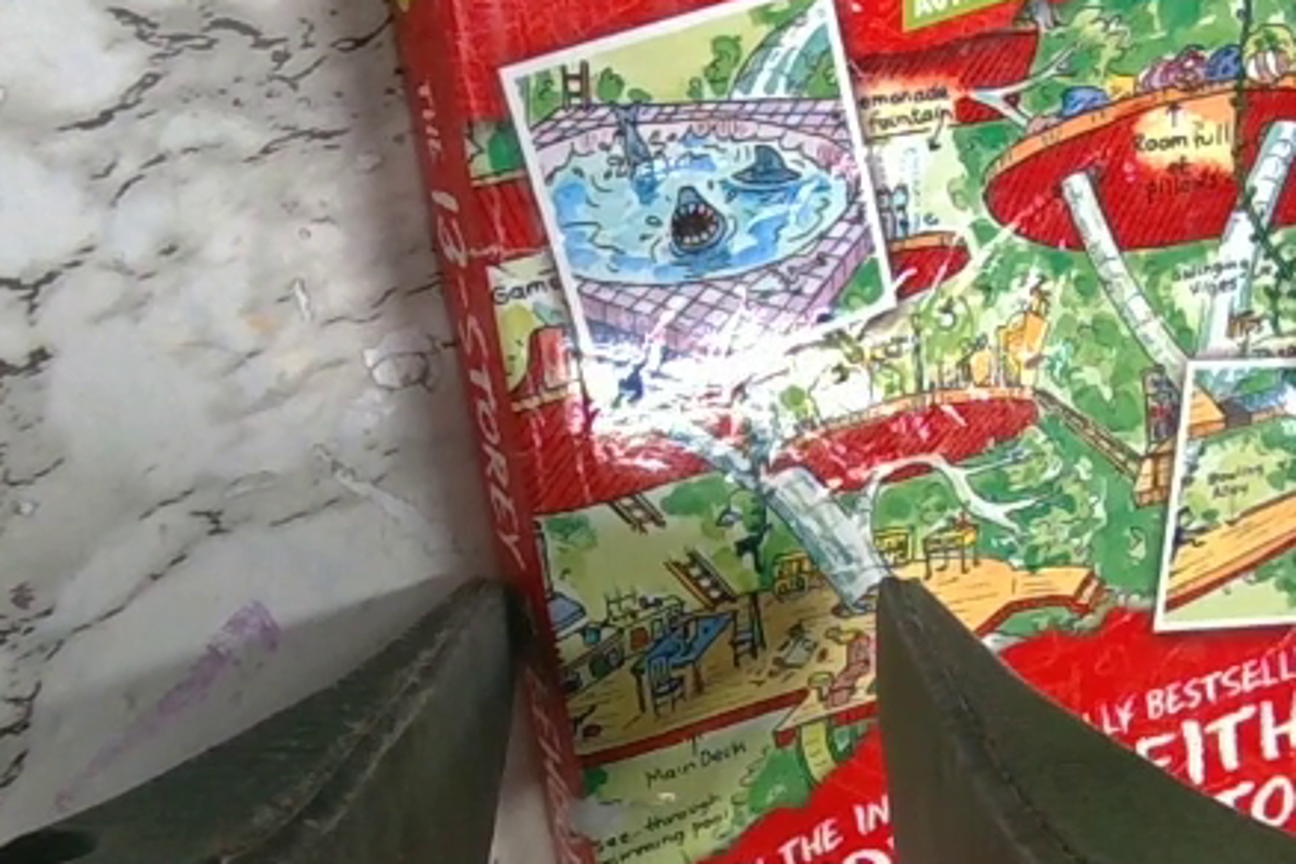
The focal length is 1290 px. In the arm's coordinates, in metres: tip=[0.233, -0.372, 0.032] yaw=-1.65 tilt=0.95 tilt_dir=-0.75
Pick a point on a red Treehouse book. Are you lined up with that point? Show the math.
Red Treehouse book: at (954, 31)
Spot straight below the gripper: (689, 606)
Error right in the image: about 0.025 m
Error up in the image: about 0.065 m
Image right, in the arm's axes = (cos(yaw), sin(yaw)) = (cos(-1.65), sin(-1.65)) = (-0.079, -0.997)
Image up, in the arm's axes = (-sin(yaw), cos(yaw)) = (0.997, -0.079)
Move = error right * image right + error up * image up = 0.025 * (-0.079, -0.997) + 0.065 * (0.997, -0.079) = (0.063, -0.030) m
Goal = tip + move = (0.233, -0.372) + (0.063, -0.030) = (0.296, -0.402) m
Distance to move = sqrt(0.063^2 + (-0.030)^2) = 0.070 m
Lined up (within 0.02 m)? 0.070 >= 0.02, so no
